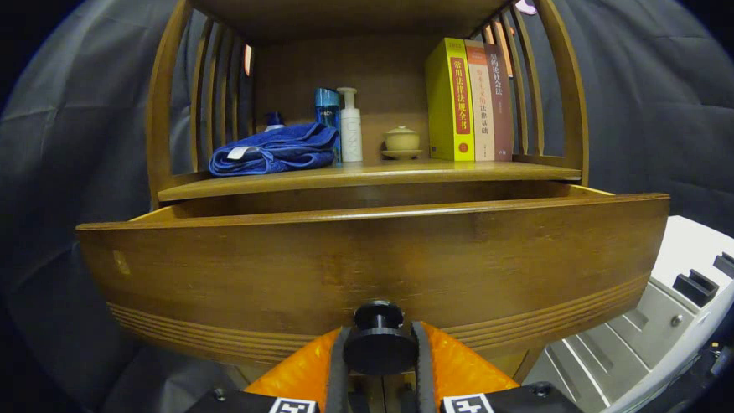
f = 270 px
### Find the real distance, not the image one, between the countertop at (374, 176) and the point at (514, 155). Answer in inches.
12.7 inches

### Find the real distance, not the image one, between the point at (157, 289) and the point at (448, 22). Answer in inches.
29.2 inches

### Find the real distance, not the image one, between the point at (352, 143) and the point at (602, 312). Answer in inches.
21.5 inches

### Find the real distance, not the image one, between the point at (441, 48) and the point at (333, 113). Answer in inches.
10.7 inches

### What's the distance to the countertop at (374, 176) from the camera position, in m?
0.281 metres

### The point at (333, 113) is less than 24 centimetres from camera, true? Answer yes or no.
no

